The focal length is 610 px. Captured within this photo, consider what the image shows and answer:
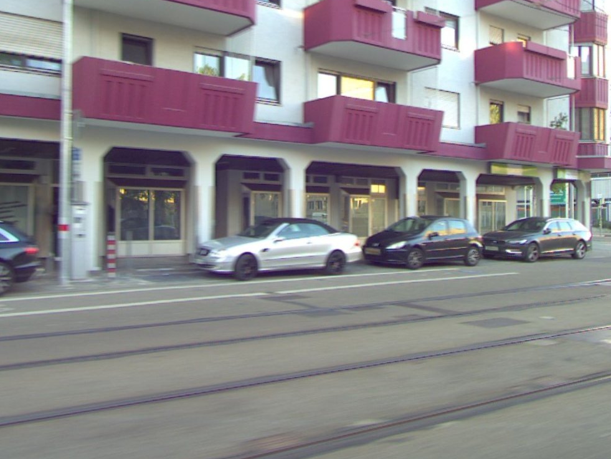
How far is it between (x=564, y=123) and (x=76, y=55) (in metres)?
22.1

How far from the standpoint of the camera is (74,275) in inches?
530

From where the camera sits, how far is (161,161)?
2000 centimetres

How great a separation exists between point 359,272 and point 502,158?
11.2 m

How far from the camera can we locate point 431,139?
67.0 feet

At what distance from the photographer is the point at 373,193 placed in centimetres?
2619

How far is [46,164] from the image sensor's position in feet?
57.6

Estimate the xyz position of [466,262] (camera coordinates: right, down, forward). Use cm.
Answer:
(504, 99, 2018)

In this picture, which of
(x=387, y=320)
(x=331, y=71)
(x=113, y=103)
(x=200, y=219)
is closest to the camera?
(x=387, y=320)

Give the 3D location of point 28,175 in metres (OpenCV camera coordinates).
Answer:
(-8.04, -1.49, 17.09)

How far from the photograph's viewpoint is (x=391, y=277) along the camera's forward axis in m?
14.2

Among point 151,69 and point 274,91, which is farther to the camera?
point 274,91

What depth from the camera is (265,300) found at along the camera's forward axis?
10.5m

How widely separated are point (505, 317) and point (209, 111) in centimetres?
888

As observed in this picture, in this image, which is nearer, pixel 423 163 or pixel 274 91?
pixel 274 91

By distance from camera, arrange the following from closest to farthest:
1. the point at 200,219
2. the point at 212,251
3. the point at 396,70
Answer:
1. the point at 212,251
2. the point at 200,219
3. the point at 396,70

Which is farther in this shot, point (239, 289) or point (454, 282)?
point (454, 282)

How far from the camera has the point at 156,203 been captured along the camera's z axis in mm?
19556

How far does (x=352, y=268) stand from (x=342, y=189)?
8074 mm

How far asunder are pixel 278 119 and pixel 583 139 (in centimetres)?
1646

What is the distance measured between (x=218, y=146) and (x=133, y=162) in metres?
4.06

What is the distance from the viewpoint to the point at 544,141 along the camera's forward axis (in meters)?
24.4

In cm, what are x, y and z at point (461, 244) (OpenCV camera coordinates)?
(485, 45, 1984)
